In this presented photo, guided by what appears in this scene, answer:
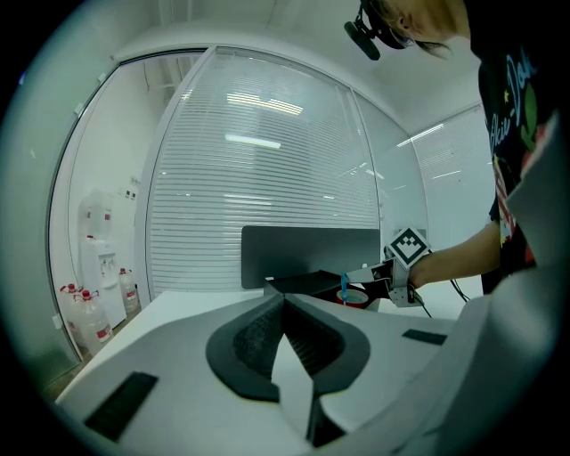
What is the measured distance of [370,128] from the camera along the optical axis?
2.848ft

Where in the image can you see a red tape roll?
[358, 299]

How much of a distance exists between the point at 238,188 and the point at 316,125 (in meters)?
0.609

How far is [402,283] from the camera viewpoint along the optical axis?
0.607 feet

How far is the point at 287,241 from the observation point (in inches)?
20.14

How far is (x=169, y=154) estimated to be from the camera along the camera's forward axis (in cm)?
39.8

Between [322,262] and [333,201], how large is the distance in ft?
1.026

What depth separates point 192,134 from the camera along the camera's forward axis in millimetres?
437

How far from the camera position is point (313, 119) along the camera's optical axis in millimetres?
670

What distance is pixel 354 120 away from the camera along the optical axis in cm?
81.8

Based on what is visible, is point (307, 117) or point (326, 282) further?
point (307, 117)

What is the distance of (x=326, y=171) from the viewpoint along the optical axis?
0.662 meters

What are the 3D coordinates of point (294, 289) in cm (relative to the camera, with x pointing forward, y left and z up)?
(35.2, -3.0, -17.5)

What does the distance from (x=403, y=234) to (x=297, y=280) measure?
0.323 m

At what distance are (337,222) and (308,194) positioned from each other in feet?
0.682

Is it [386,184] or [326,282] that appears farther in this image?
[386,184]

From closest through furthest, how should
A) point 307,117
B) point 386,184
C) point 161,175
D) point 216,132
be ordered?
1. point 161,175
2. point 216,132
3. point 307,117
4. point 386,184

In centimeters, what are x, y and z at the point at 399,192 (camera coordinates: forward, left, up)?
(92.9, -99.6, 28.6)
